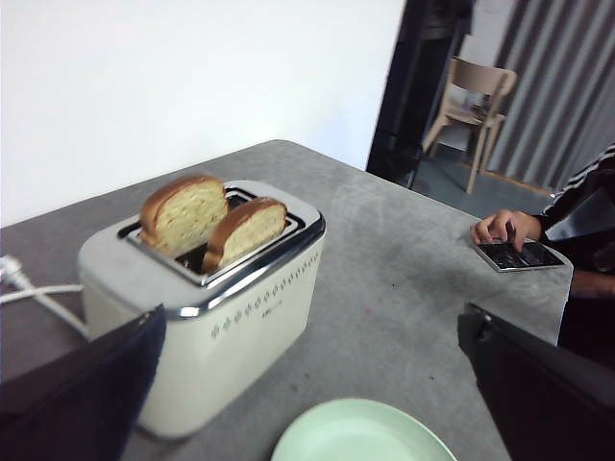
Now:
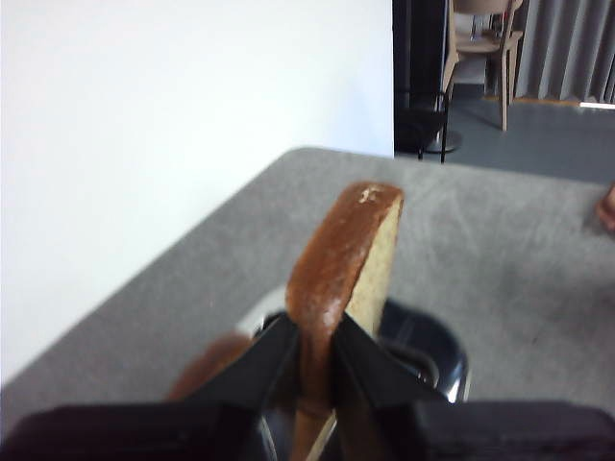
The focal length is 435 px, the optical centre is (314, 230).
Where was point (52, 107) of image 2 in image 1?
[121, 46]
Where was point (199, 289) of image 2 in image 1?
hidden
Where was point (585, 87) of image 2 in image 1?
[545, 177]
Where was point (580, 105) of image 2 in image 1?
[539, 191]
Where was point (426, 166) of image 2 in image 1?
[370, 177]
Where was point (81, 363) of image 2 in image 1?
[85, 223]
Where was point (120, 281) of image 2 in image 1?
[123, 185]
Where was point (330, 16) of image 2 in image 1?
[334, 50]
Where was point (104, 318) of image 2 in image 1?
[106, 203]
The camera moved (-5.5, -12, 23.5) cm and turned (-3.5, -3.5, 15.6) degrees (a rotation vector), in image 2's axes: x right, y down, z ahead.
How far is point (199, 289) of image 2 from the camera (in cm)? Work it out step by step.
Same point in image 1: hidden, so can't triangulate
Depth ≈ 61.4 cm
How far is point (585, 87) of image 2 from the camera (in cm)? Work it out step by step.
Same point in image 1: (545, 177)
Lens distortion: small
Without the rotation = (545, 177) rotated by (3.5, 3.5, -15.6) degrees = (556, 81)
Parallax in x = 556 − 585 = -29 px
Pixels from centre = 556 − 314 = 242 px
Depth = (focal length × move right − pixels from centre × move ahead) / parallax = (435 × (-5.5) − 242 × 23.5) / (-29) = (-2392.5 − 5687) / (-29) = -8079.5 / (-29) = 278.6 cm
